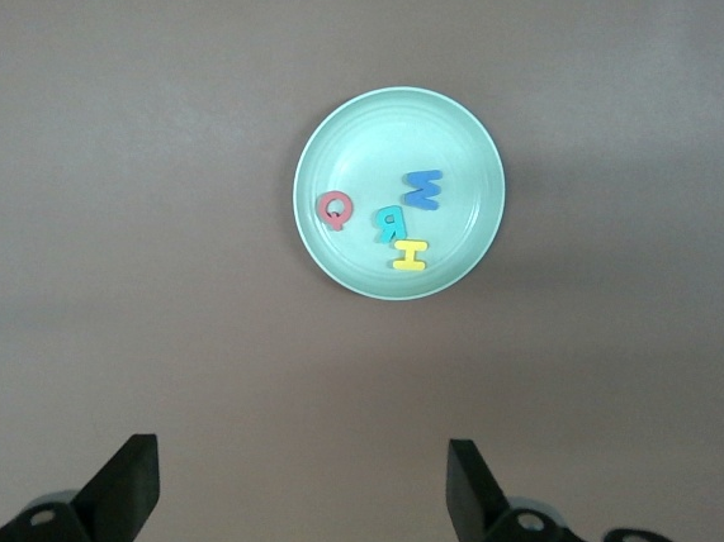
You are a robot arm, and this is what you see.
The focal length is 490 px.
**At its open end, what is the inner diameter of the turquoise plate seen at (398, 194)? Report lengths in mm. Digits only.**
189

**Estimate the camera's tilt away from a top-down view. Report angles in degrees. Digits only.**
13

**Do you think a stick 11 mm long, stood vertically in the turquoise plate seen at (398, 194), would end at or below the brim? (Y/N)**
Y

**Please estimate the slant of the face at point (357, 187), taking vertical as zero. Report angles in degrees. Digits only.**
89

